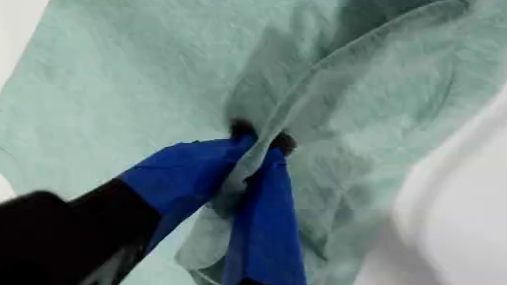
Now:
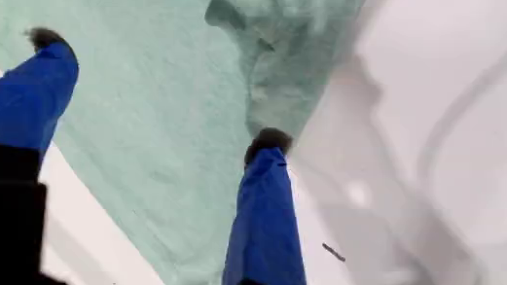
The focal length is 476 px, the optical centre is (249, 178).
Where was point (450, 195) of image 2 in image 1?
out of view
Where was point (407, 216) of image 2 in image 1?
out of view
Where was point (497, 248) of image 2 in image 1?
out of view
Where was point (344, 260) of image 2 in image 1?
out of view
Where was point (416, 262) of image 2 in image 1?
out of view
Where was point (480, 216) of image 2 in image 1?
out of view
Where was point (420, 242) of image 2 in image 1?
out of view
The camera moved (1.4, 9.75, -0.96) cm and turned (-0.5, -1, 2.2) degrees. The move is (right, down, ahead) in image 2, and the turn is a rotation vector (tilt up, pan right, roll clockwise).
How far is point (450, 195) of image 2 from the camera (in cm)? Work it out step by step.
Same point in image 1: out of view, so can't triangulate
Depth by eye ≈ 23.3 cm
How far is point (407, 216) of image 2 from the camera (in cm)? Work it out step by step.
Same point in image 1: out of view, so can't triangulate
Depth by eye ≈ 24.6 cm
